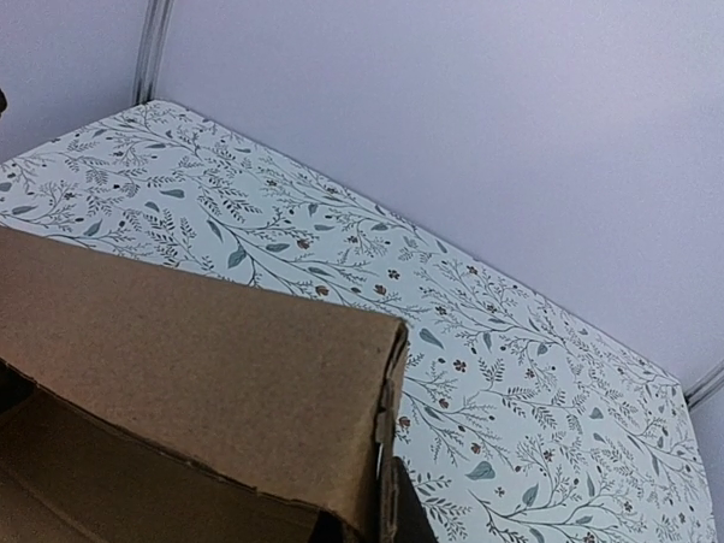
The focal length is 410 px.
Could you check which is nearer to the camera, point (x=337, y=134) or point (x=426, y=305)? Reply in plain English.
Point (x=426, y=305), I think.
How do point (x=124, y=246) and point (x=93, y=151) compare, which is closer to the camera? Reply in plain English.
Going with point (x=124, y=246).
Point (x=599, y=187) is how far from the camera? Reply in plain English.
Close to 0.506 m.
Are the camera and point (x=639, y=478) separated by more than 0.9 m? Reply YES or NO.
NO
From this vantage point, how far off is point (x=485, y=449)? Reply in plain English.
About 0.362 m from the camera.
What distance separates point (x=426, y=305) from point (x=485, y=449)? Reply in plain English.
0.190 m
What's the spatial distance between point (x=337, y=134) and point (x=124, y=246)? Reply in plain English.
They're about 0.351 m apart.
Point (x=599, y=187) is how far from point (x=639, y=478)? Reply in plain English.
Straight line: 0.400 m.
